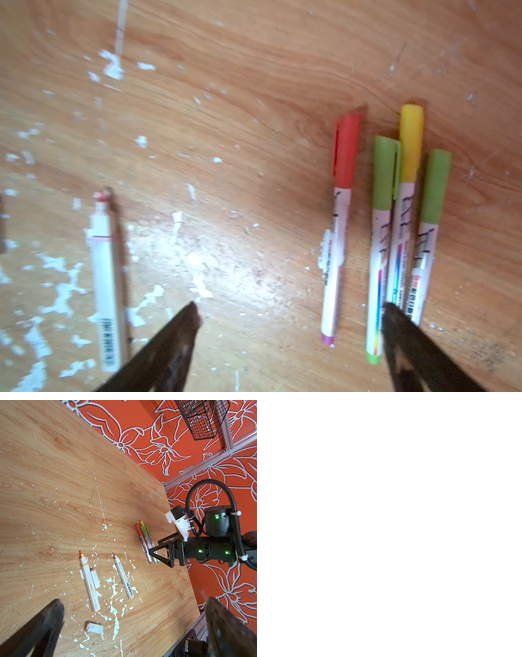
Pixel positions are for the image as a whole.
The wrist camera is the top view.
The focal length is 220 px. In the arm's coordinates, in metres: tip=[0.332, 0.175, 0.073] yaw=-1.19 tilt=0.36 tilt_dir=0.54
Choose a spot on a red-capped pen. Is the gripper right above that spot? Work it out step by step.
Red-capped pen: at (337, 237)
Spot straight below the gripper: (292, 259)
Error right in the picture: about 0.029 m
Error up in the picture: about 0.018 m
Picture right, in the arm's axes = (cos(yaw), sin(yaw)) = (cos(-1.19), sin(-1.19)) = (0.372, -0.928)
Picture up, in the arm's axes = (-sin(yaw), cos(yaw)) = (0.928, 0.372)
Move = error right * picture right + error up * picture up = 0.029 * (0.372, -0.928) + 0.018 * (0.928, 0.372) = (0.027, -0.020) m
Goal = tip + move = (0.332, 0.175) + (0.027, -0.020) = (0.359, 0.155) m
Length of the move = sqrt(0.027^2 + (-0.020)^2) = 0.034 m
Lined up (within 0.02 m)? 0.034 >= 0.02, so no
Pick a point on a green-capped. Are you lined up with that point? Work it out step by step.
Green-capped: at (382, 237)
Spot straight below the gripper: (292, 259)
Error right in the picture: about 0.056 m
Error up in the picture: about 0.018 m
Picture right, in the arm's axes = (cos(yaw), sin(yaw)) = (cos(-1.19), sin(-1.19)) = (0.372, -0.928)
Picture up, in the arm's axes = (-sin(yaw), cos(yaw)) = (0.928, 0.372)
Move = error right * picture right + error up * picture up = 0.056 * (0.372, -0.928) + 0.018 * (0.928, 0.372) = (0.038, -0.045) m
Goal = tip + move = (0.332, 0.175) + (0.038, -0.045) = (0.370, 0.130) m
Length of the move = sqrt(0.038^2 + (-0.045)^2) = 0.059 m
Lined up (within 0.02 m)? 0.059 >= 0.02, so no
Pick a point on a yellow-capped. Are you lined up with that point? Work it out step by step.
Yellow-capped: at (404, 221)
Spot straight below the gripper: (292, 259)
Error right in the picture: about 0.068 m
Error up in the picture: about 0.028 m
Picture right, in the arm's axes = (cos(yaw), sin(yaw)) = (cos(-1.19), sin(-1.19)) = (0.372, -0.928)
Picture up, in the arm's axes = (-sin(yaw), cos(yaw)) = (0.928, 0.372)
Move = error right * picture right + error up * picture up = 0.068 * (0.372, -0.928) + 0.028 * (0.928, 0.372) = (0.051, -0.053) m
Goal = tip + move = (0.332, 0.175) + (0.051, -0.053) = (0.383, 0.122) m
Length of the move = sqrt(0.051^2 + (-0.053)^2) = 0.074 m
Lined up (within 0.02 m)? 0.074 >= 0.02, so no
